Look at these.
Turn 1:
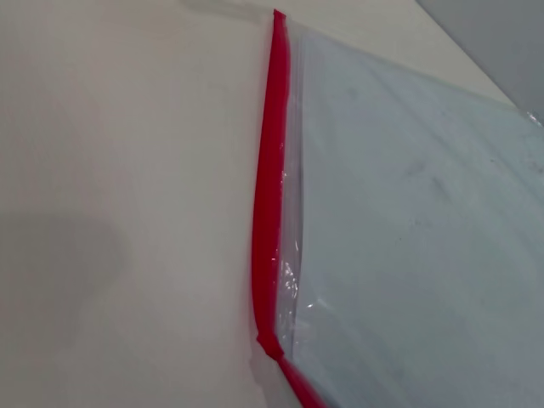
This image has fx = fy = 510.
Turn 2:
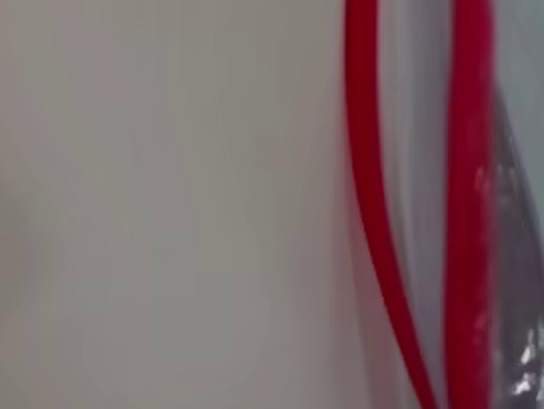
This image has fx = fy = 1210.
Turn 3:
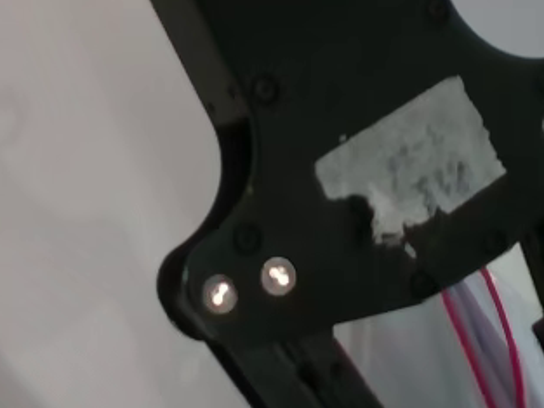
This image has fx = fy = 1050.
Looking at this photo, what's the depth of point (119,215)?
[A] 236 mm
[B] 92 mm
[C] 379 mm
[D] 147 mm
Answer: [C]
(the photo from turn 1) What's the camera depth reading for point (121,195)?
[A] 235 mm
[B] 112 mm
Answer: [A]
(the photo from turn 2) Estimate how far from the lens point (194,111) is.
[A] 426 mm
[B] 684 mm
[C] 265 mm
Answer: [C]
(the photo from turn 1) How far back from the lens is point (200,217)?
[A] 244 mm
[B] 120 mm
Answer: [A]
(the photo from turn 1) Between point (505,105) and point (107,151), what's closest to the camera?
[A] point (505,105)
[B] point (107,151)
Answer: [B]
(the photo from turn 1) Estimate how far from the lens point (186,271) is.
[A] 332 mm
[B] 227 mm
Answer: [B]
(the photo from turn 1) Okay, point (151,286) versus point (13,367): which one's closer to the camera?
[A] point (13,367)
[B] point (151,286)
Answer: [A]
